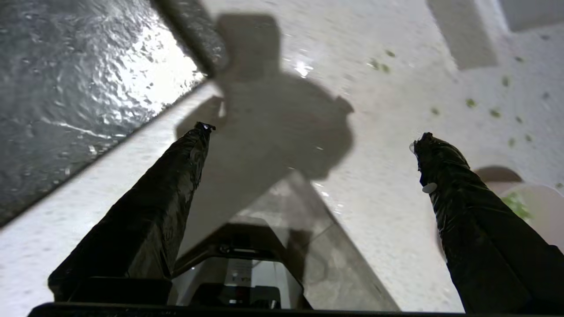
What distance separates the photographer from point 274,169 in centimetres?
25.7

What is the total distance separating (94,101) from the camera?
0.690 ft

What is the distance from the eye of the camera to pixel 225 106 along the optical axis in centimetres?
23.6

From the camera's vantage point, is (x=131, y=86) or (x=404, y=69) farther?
(x=404, y=69)

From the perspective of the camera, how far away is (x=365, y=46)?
0.257 m

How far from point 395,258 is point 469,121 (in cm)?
16.6

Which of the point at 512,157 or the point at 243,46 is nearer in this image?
the point at 243,46

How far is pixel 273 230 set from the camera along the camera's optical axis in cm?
27.0

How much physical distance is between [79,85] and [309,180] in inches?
7.74

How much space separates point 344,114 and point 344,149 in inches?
1.28

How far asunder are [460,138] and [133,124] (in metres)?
0.315

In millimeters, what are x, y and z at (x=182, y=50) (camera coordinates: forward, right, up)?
(219, -77, 85)

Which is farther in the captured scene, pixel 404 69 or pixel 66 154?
pixel 404 69

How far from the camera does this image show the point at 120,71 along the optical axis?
0.211m

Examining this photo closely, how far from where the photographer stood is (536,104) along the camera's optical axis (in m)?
0.325

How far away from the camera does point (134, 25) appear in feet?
0.677

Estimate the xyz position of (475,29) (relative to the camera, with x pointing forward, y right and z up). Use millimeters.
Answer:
(255, 170, 119)

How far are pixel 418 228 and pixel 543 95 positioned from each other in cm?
20.9

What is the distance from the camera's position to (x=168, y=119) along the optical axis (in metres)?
0.226

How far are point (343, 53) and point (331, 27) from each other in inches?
0.96

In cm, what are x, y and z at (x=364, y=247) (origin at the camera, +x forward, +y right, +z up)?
(30.0, 8.4, -8.8)
